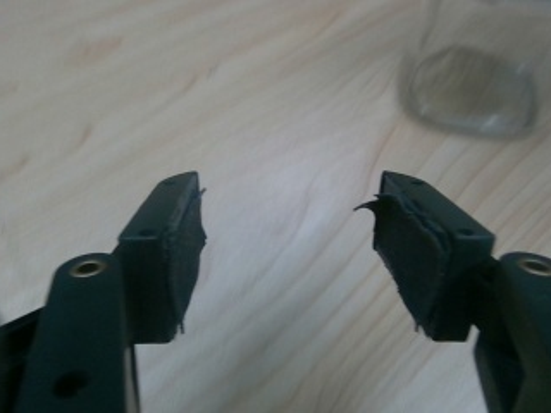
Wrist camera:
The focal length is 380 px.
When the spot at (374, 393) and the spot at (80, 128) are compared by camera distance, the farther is the spot at (80, 128).
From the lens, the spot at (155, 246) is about 2.9 inches away.
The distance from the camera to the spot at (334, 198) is 6.7 inches.
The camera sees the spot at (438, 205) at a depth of 3.4 inches.
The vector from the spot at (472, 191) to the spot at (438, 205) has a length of 4.0 inches.
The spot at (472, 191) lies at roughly 6.9 inches from the camera.
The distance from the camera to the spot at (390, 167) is 7.1 inches.
